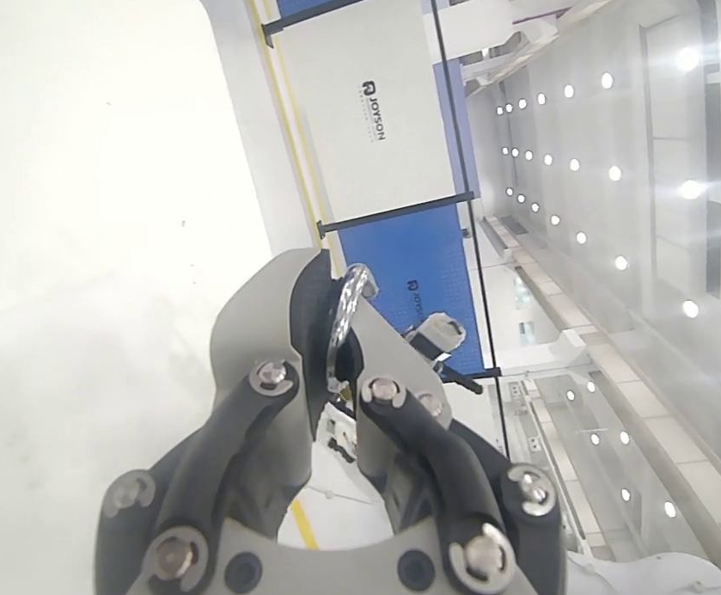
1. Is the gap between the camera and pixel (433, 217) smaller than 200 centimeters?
Nope
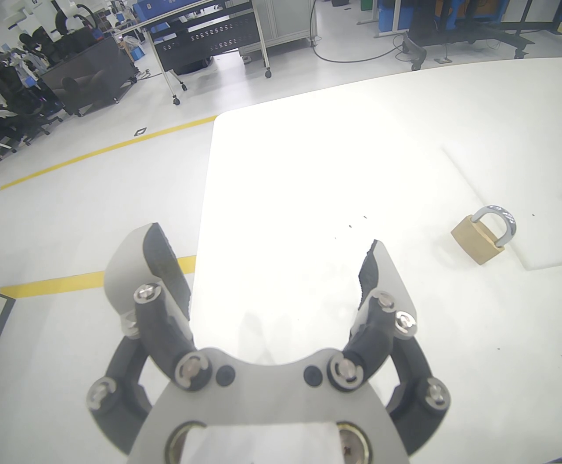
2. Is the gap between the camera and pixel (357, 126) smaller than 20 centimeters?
Nope
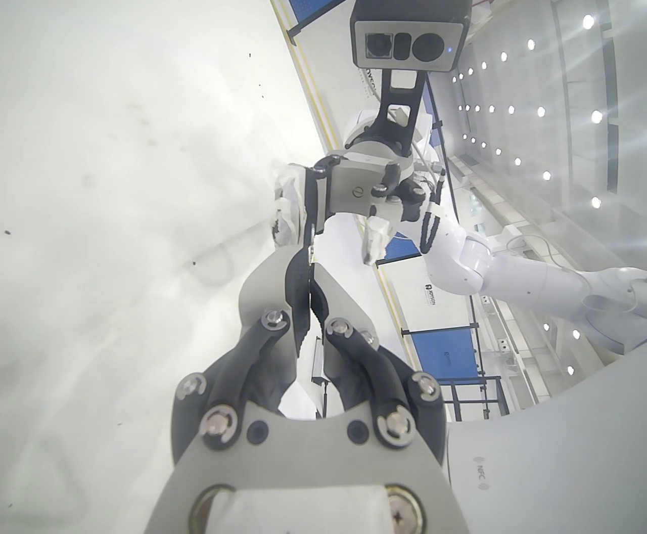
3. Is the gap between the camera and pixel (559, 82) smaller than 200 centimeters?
Nope
